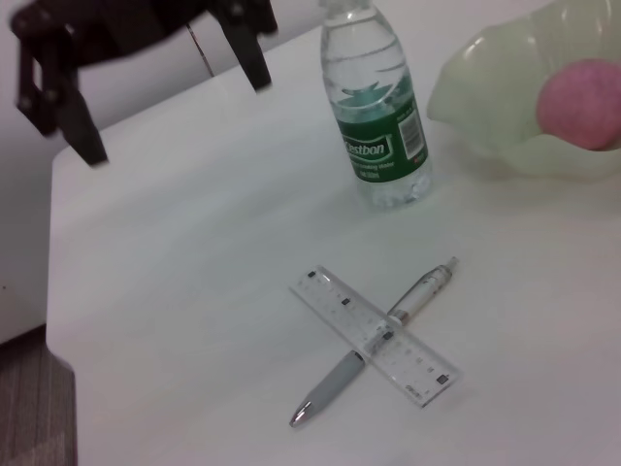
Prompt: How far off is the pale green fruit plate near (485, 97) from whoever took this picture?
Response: About 49 cm

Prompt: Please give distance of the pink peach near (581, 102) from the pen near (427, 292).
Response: About 17 cm

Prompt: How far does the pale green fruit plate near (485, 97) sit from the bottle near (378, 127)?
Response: About 14 cm

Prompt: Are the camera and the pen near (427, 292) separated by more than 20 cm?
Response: Yes

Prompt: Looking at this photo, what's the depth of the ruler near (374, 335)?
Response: About 36 cm

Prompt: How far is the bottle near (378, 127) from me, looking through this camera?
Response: About 41 cm

